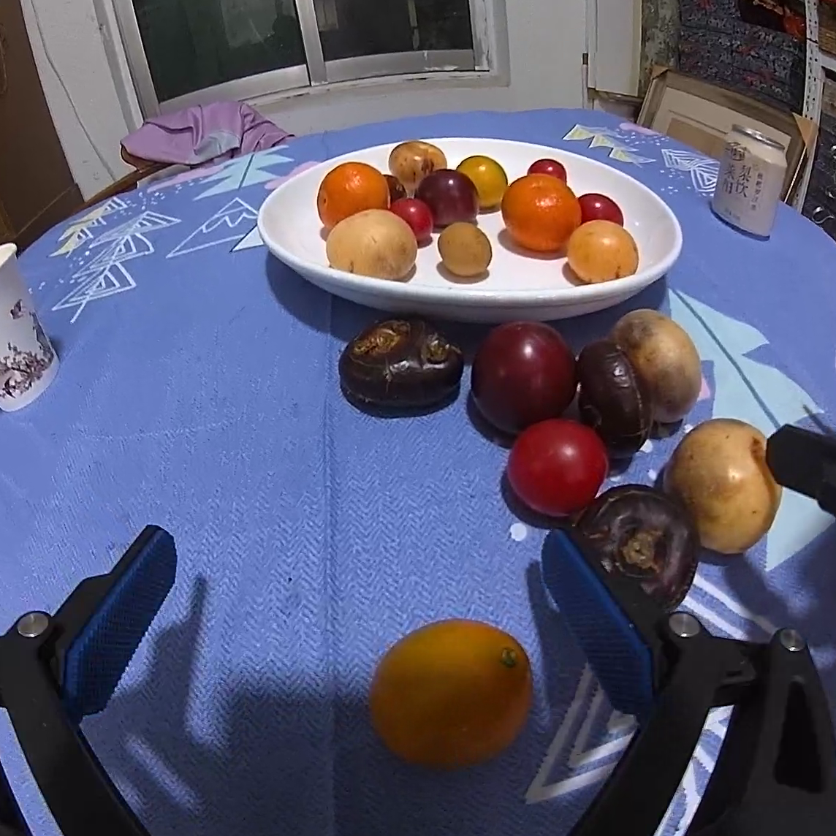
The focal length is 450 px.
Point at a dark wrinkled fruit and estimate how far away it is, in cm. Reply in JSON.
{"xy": [402, 367], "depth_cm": 16.2}
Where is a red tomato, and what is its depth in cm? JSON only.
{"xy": [557, 467], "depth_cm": 12.0}
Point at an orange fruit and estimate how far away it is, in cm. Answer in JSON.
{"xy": [451, 692], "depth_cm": 7.8}
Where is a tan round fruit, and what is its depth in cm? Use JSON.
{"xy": [721, 485], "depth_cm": 9.8}
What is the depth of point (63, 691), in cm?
5.1
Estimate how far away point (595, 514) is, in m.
0.112
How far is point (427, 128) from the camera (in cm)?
44.9
